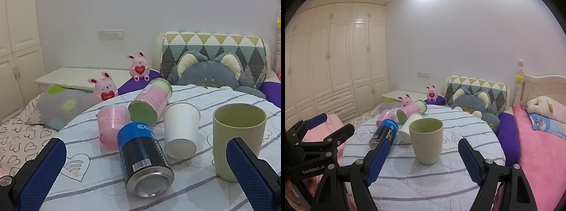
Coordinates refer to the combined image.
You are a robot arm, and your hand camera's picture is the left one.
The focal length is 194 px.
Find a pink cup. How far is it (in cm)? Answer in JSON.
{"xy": [112, 125], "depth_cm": 33.0}
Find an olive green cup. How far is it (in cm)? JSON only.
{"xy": [232, 131], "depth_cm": 21.5}
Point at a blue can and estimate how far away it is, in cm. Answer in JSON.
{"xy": [144, 162], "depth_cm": 22.8}
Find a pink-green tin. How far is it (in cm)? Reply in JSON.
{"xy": [151, 103], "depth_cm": 39.0}
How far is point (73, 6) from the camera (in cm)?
157.7
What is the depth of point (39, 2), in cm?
171.6
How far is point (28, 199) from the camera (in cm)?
6.1
